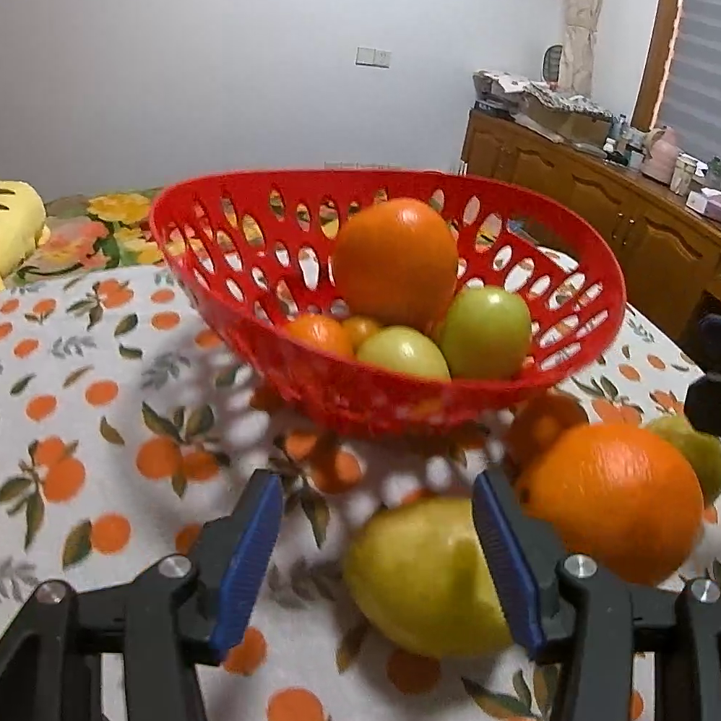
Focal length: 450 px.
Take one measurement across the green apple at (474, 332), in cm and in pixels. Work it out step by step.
Real size ≈ 4.9 cm
Opposite edges: (440, 332), (531, 332)
Apparent size = 531 - 440 = 91 px
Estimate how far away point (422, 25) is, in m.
1.697
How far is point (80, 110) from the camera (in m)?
1.383
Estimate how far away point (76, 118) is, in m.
1.397
